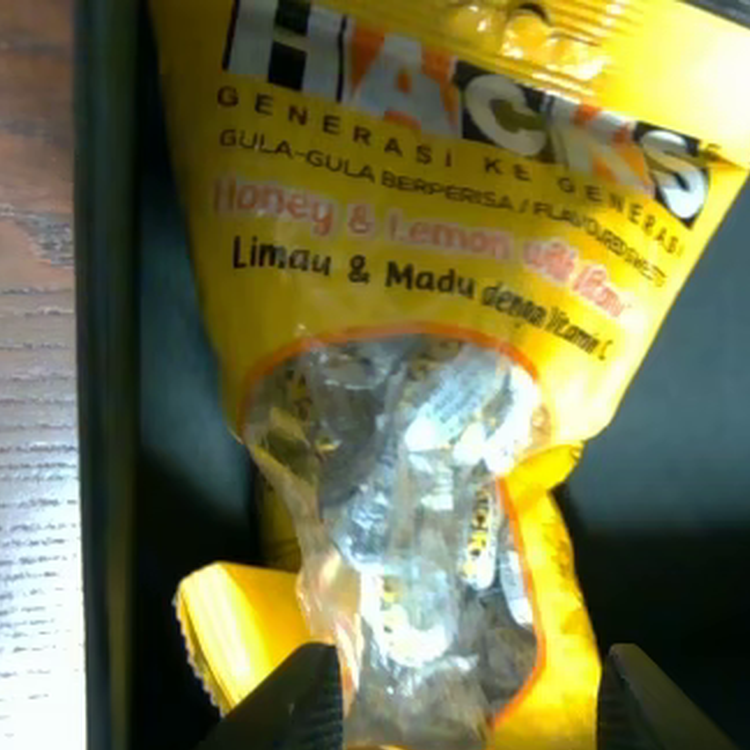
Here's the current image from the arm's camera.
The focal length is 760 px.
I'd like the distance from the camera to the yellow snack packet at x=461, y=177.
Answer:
around 12.2 cm
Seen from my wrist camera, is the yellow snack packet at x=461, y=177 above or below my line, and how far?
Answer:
5.4 cm up
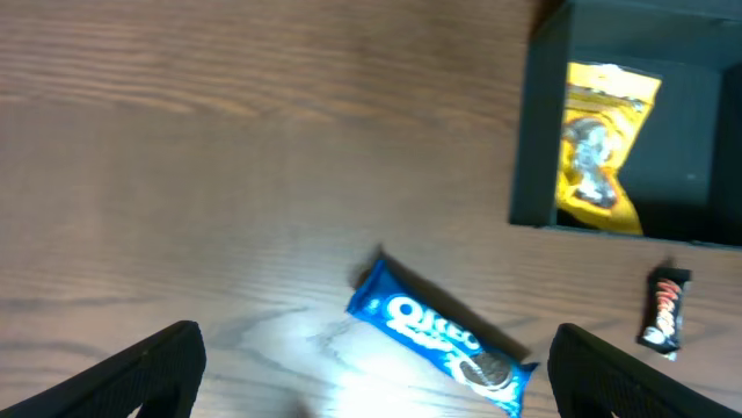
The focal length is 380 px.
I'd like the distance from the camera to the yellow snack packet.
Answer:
around 34.9 cm
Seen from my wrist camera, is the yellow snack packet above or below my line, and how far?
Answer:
1.6 cm up
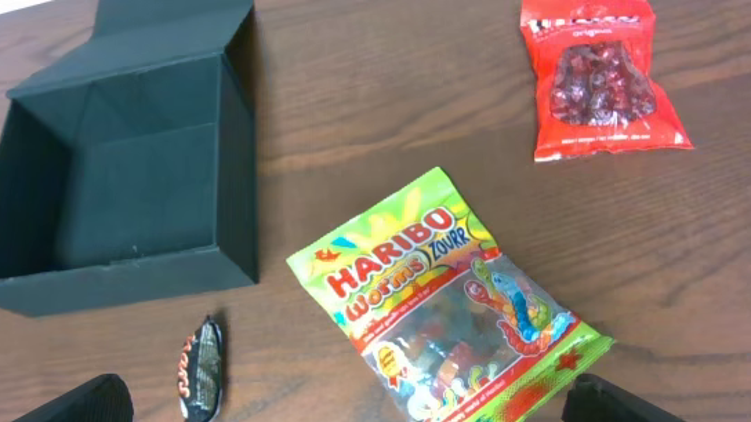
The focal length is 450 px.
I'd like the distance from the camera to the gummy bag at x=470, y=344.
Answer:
around 29.3 cm
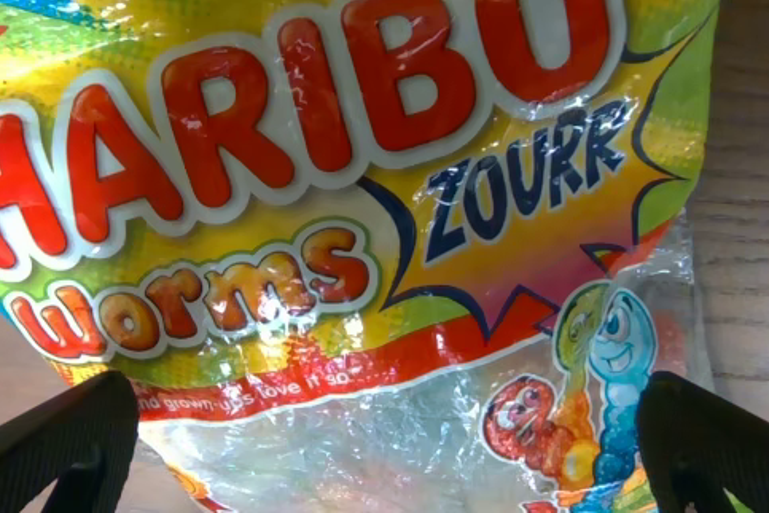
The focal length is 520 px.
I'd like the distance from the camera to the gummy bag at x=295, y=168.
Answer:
around 7.6 cm
